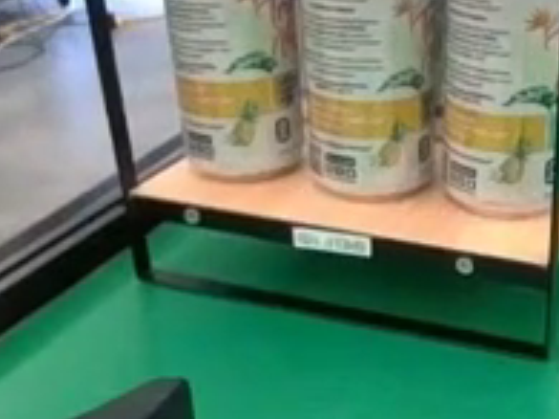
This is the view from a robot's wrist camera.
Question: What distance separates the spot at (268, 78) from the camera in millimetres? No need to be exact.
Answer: ~427 millimetres.

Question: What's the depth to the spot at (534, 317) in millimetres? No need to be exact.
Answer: ~402 millimetres.

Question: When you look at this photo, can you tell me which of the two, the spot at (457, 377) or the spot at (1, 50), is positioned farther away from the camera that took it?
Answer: The spot at (1, 50).

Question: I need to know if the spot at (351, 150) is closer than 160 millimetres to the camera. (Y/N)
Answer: N.

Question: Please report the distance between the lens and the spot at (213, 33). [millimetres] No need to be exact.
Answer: ~414 millimetres.

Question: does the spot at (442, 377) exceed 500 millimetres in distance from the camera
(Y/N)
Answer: N.

